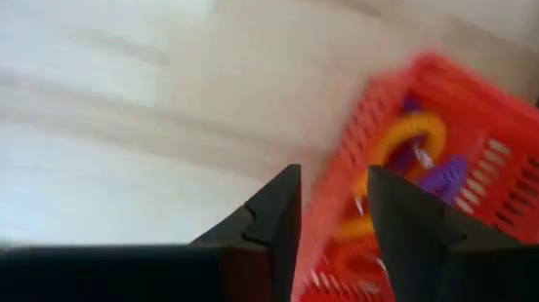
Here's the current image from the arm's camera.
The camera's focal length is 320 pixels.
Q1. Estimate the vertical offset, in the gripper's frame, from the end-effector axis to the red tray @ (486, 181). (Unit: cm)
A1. Down by 4.3 cm

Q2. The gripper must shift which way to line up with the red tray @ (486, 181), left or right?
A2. Right

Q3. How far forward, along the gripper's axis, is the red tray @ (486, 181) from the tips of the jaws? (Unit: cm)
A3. 6.9 cm

